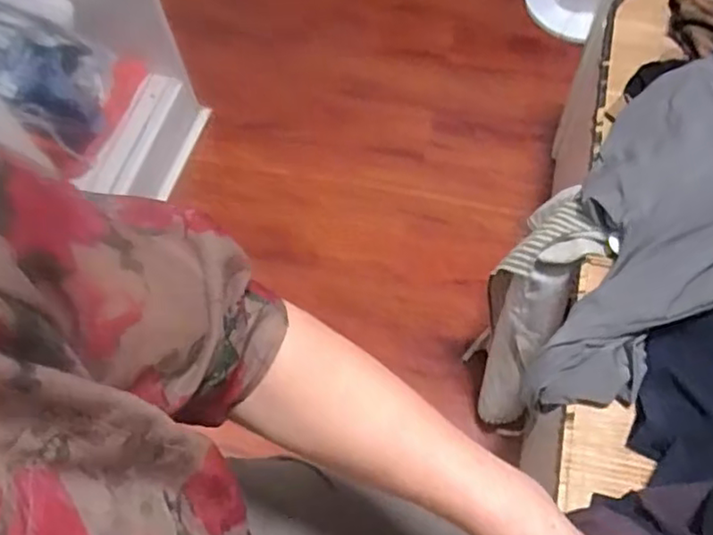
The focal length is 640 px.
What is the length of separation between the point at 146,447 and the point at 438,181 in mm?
1091

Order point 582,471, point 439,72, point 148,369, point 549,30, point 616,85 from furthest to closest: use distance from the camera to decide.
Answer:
point 439,72 → point 549,30 → point 616,85 → point 582,471 → point 148,369

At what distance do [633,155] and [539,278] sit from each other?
7.30 inches

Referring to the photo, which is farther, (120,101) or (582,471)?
(120,101)

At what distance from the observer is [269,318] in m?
0.363

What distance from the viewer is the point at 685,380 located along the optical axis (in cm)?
61.7

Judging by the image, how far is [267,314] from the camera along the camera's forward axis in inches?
14.29

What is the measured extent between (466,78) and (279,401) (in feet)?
4.690

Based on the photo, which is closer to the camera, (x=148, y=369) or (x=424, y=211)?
(x=148, y=369)

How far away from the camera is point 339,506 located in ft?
1.701

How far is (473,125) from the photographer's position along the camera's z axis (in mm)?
1462

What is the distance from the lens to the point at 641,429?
0.620m

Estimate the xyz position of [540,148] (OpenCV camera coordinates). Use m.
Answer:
(0.380, -0.244, 1.305)

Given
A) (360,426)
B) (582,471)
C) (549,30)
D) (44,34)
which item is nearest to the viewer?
(360,426)

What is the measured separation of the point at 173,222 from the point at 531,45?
4.588 ft

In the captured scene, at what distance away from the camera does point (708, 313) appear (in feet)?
2.059

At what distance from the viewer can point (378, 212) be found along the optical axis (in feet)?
4.319

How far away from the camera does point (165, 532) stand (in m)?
0.281

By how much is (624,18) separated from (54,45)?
99.0cm

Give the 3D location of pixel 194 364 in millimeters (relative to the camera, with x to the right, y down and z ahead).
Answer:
(-80, 48, 327)

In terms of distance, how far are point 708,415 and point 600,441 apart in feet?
0.345

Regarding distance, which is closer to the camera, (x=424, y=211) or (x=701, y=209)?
(x=701, y=209)

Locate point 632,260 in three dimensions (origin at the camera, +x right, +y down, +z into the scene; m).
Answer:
(0.296, -0.007, 0.671)
